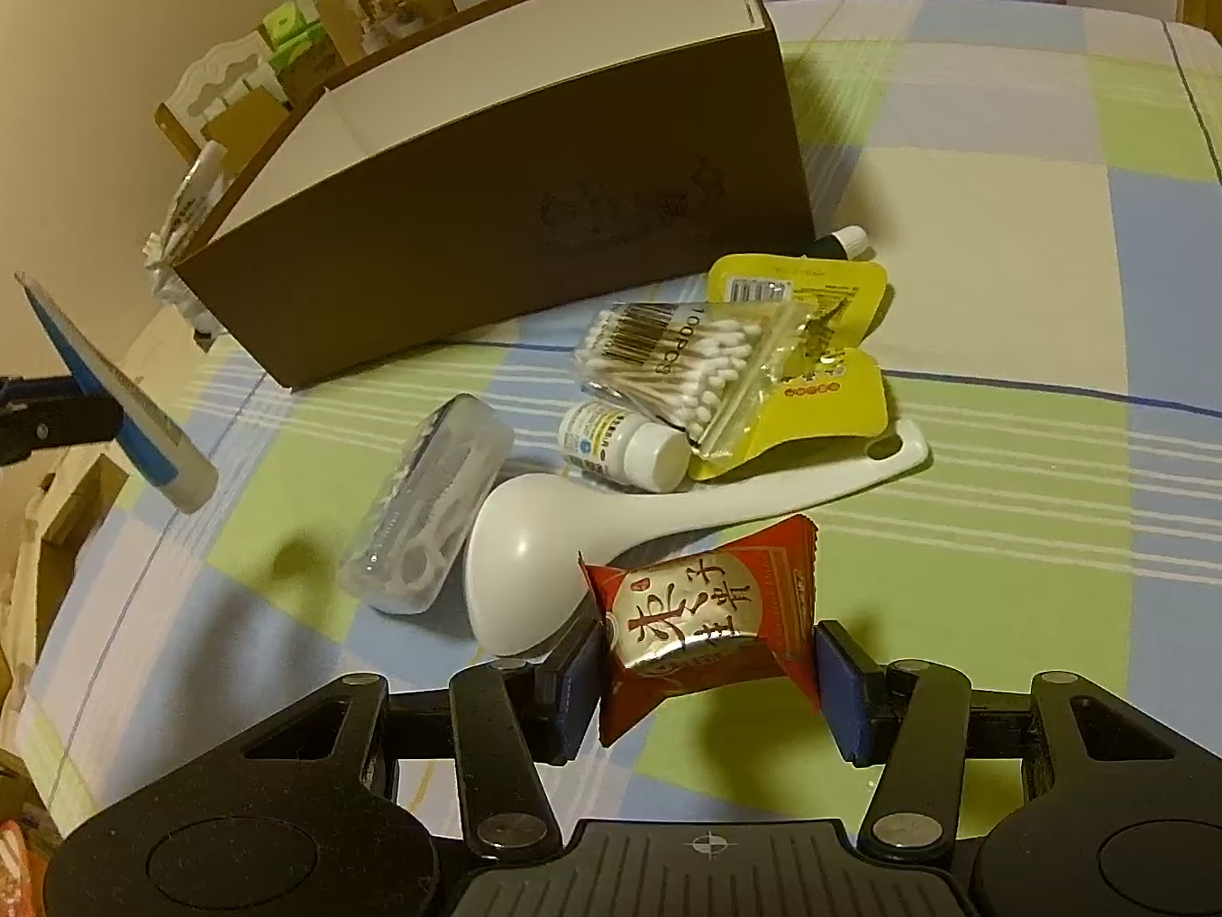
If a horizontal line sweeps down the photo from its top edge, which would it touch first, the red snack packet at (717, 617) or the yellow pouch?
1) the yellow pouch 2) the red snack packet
1
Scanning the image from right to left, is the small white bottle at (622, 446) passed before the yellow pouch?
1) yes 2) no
2
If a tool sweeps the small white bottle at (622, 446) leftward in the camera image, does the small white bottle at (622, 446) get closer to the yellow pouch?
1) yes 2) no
2
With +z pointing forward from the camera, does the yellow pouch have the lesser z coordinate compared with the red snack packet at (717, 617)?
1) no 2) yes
1
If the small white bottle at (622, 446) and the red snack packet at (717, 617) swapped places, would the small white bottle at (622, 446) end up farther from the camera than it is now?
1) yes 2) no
2
